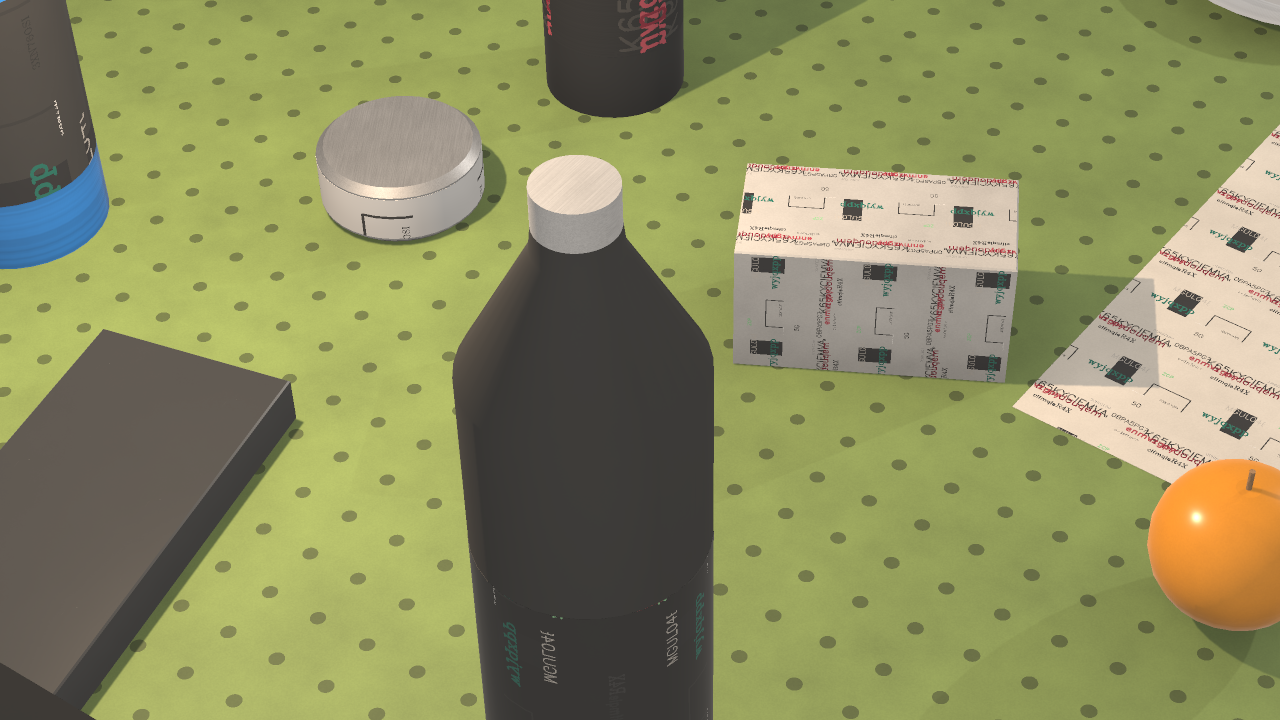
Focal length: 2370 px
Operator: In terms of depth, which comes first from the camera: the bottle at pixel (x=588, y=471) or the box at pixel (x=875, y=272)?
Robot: The bottle
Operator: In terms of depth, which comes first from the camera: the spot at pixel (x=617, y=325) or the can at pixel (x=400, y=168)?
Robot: The spot at pixel (x=617, y=325)
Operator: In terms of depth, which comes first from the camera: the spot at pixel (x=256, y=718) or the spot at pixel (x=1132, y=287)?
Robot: The spot at pixel (x=256, y=718)
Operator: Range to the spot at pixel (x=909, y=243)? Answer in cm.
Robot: About 109.1 cm
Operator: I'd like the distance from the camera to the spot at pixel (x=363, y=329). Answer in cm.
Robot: About 116.0 cm
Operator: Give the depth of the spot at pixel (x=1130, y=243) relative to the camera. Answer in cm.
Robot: About 119.7 cm
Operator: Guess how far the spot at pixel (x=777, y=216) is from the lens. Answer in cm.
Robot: About 110.7 cm
